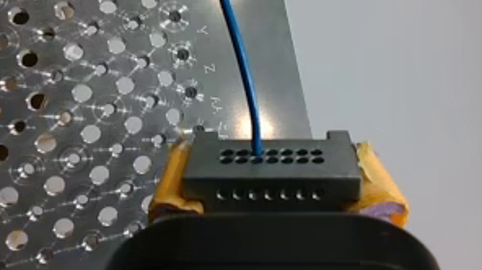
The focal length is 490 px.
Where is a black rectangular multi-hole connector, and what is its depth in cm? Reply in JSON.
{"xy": [303, 178], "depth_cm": 11.0}
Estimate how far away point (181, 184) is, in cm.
11.2
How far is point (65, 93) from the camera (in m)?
0.232
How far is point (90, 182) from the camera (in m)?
0.233
